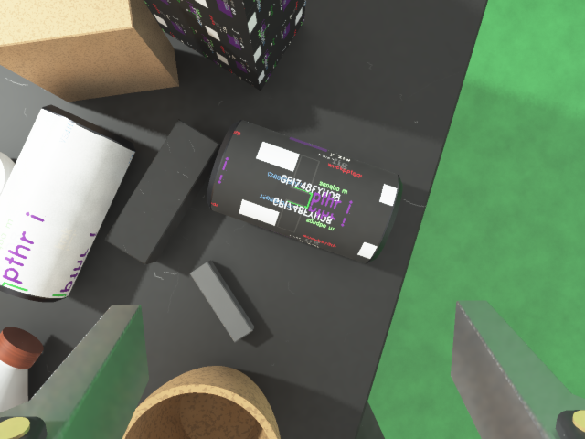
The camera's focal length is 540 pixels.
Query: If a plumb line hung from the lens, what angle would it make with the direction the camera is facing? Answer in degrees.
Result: 1 deg
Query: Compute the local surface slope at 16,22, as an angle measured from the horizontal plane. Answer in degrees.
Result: 0 deg
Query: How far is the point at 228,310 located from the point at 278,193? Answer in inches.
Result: 4.0 inches
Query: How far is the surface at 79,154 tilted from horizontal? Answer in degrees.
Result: 22 deg
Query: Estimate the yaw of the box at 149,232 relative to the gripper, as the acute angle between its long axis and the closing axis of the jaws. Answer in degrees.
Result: 58 deg
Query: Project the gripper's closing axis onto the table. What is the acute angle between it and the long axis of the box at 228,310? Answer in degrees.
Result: 58 deg
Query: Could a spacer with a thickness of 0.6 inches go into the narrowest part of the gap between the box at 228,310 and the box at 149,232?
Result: yes
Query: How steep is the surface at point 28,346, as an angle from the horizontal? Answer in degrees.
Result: 90 deg
